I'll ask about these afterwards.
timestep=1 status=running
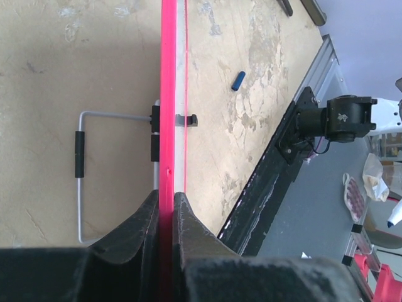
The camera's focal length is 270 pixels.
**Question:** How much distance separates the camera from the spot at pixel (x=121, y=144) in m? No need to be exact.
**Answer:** 0.34 m

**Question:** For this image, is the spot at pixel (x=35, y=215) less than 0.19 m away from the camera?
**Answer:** No

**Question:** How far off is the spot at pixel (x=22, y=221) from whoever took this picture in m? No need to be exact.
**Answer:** 0.26 m

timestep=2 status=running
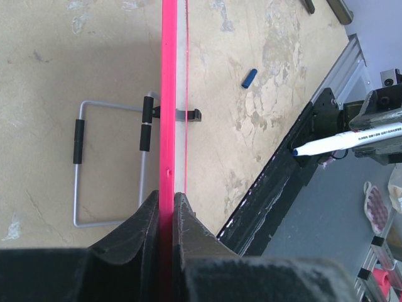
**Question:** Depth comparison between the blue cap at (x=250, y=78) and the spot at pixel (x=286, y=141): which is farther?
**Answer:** The spot at pixel (x=286, y=141)

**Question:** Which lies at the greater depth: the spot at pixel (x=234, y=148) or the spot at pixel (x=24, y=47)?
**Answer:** The spot at pixel (x=234, y=148)

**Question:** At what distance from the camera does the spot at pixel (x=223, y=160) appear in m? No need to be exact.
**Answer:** 0.46 m

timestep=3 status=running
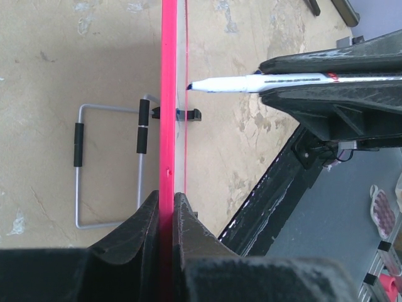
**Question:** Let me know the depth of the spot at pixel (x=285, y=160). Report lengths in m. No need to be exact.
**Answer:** 0.55 m

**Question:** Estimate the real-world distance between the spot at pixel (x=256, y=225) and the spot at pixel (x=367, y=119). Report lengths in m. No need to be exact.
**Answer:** 0.37 m

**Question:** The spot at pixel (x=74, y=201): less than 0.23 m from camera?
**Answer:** No

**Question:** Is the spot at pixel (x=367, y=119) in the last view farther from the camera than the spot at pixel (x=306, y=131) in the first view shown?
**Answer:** No

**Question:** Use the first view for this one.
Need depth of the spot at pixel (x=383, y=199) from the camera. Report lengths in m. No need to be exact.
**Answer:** 0.94 m

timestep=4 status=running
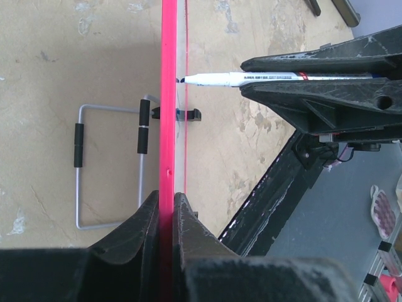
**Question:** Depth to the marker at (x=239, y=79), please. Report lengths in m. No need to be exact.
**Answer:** 0.17 m

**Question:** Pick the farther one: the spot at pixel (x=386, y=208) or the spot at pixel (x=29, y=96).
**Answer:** The spot at pixel (x=386, y=208)

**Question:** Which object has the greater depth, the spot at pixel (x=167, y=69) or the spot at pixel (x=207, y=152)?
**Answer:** The spot at pixel (x=207, y=152)

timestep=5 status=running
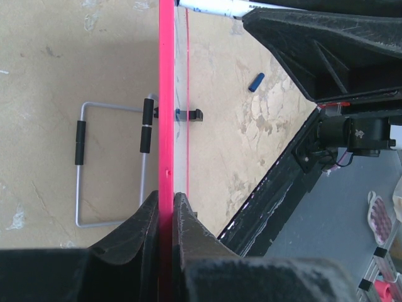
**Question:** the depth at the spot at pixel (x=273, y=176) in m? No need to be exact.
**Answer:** 0.53 m

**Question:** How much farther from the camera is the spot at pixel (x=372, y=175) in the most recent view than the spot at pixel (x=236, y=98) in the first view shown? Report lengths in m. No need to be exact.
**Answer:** 0.28 m

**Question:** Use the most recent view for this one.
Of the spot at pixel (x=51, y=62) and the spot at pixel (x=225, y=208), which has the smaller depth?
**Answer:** The spot at pixel (x=51, y=62)

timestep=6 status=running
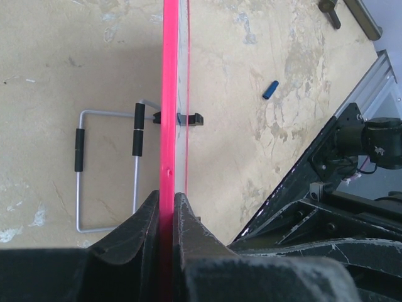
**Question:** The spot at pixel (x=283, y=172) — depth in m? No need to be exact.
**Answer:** 0.53 m

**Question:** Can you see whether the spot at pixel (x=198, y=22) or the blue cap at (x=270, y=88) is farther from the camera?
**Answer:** The blue cap at (x=270, y=88)

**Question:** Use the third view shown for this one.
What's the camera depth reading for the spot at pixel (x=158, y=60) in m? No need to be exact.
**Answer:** 0.38 m

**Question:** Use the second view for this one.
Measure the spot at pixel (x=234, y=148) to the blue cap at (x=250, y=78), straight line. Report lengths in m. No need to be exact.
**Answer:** 0.13 m

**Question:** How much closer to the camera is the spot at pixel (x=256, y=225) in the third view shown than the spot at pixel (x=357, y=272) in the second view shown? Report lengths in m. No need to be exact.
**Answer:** 0.28 m

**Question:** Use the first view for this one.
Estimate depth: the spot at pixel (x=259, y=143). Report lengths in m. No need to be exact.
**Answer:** 0.55 m

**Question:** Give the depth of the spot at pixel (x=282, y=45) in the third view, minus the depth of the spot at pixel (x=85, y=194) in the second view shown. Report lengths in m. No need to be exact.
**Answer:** 0.22 m

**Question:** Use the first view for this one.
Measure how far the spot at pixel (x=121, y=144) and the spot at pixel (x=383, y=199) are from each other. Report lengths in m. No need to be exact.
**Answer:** 0.95 m

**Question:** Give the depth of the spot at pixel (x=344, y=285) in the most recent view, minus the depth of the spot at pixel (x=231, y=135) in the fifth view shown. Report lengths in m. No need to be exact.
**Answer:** -0.43 m

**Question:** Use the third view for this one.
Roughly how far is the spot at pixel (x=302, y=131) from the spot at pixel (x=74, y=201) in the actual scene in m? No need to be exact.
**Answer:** 0.46 m

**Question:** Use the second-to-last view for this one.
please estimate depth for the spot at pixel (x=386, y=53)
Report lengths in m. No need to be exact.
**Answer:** 0.14 m

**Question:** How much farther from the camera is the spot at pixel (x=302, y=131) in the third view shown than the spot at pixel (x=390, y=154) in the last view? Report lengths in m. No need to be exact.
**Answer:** 0.10 m

